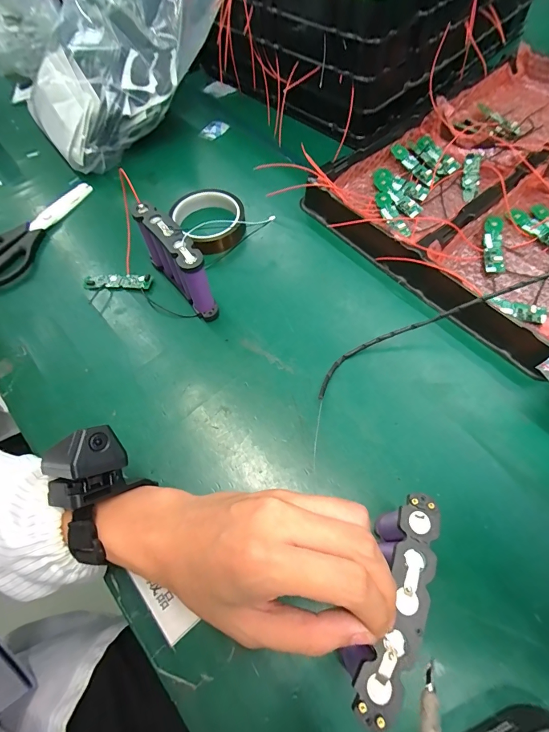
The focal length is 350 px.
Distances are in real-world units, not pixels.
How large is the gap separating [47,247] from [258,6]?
0.411 metres

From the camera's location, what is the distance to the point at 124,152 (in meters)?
0.538

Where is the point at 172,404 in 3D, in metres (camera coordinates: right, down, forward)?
(-0.099, 0.038, 0.340)

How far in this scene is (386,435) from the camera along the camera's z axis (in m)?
0.319

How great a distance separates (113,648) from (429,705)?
29.9 cm

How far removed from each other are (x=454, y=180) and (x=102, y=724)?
2.235 feet

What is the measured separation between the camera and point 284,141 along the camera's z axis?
501mm

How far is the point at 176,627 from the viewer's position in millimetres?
256

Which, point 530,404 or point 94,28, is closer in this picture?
point 530,404

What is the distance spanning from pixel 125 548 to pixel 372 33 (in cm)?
56.2

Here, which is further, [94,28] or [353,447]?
[94,28]

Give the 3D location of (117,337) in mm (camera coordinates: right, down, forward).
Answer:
(-171, -31, 385)

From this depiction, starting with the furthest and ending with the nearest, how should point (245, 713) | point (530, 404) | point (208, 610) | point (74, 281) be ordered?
point (74, 281) → point (530, 404) → point (245, 713) → point (208, 610)

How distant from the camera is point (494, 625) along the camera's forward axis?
0.249 m

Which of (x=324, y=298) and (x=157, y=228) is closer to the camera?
(x=157, y=228)

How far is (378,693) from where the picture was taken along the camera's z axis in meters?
0.181

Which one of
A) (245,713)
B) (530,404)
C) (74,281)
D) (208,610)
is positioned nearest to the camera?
(208,610)

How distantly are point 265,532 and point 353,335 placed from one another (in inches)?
9.58

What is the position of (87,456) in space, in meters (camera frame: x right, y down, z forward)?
(-0.114, 0.055, 0.214)

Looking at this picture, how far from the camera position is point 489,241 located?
0.404 metres

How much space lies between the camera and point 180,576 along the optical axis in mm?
195

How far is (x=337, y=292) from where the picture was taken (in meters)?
0.404

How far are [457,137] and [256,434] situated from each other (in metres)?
0.495
